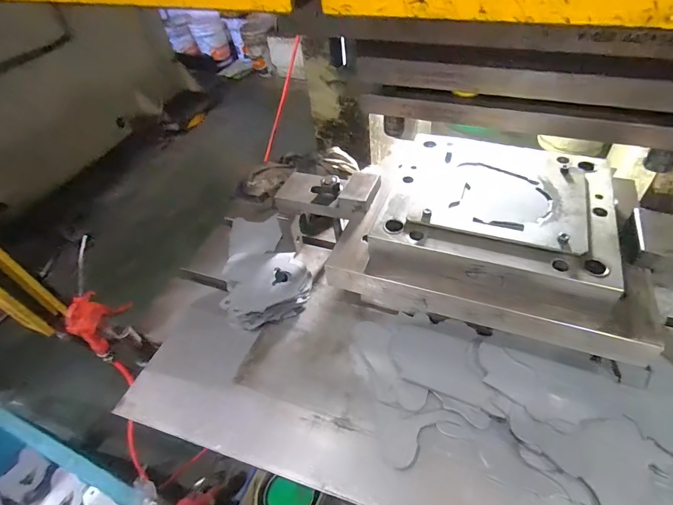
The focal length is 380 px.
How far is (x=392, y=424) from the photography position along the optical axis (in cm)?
52.7

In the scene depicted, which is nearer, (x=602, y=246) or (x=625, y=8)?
(x=625, y=8)

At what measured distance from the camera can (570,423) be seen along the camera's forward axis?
47.9 cm

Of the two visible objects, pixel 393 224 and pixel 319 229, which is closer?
pixel 393 224

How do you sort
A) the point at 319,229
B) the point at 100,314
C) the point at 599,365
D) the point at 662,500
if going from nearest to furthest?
the point at 662,500 < the point at 599,365 < the point at 100,314 < the point at 319,229

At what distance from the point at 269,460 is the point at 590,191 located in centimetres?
61.4

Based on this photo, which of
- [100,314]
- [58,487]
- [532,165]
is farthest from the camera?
[58,487]

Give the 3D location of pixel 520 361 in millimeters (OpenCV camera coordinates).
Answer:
(270, 159, 538)

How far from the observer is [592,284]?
437 millimetres

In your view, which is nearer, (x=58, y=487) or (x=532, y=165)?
(x=532, y=165)

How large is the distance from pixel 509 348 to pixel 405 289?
0.187m

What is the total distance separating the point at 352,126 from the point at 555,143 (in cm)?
95.7

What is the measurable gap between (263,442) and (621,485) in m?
0.467

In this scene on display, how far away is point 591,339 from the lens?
0.459 metres

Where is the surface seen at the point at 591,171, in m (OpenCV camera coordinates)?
(0.405, -0.128, 0.577)

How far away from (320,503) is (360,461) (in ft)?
0.338

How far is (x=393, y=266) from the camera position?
53.7cm

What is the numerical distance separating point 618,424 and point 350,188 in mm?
509

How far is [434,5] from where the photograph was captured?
0.222m

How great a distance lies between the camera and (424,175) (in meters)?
0.614

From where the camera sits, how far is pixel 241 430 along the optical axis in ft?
1.897

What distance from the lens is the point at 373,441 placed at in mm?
525

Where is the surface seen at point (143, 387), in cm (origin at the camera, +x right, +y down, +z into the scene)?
(-30.2, 21.3, 62.6)
